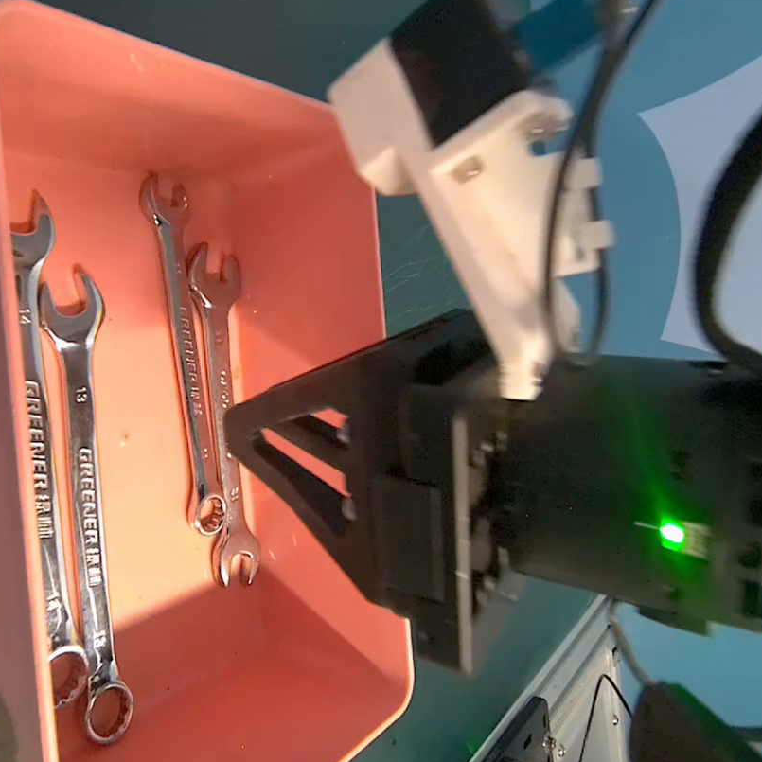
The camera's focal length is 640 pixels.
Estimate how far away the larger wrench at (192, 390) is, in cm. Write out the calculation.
Physical size ≈ 14.4 cm
Edge pixels: (163, 199), (214, 534)
Apparent size = sqrt((214 - 163)^2 + (534 - 199)^2) = 339 px
Depth = focal length * physical size / apparent size = 640 * 14.4 / 339 = 27.2 cm
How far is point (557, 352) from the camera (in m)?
0.156
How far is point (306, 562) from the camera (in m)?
0.299
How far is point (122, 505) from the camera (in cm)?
25.8
